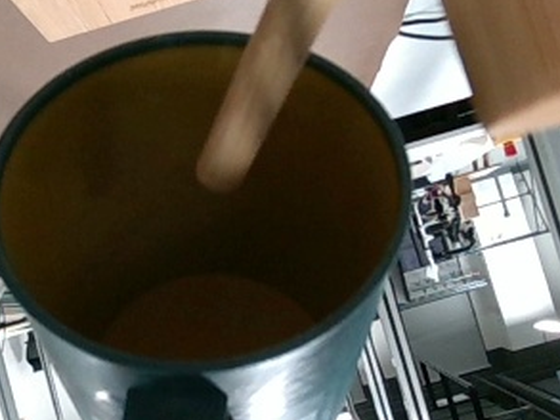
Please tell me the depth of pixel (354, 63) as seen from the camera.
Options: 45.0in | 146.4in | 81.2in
45.0in
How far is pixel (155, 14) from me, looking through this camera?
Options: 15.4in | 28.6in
28.6in
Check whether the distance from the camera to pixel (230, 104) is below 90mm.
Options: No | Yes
No
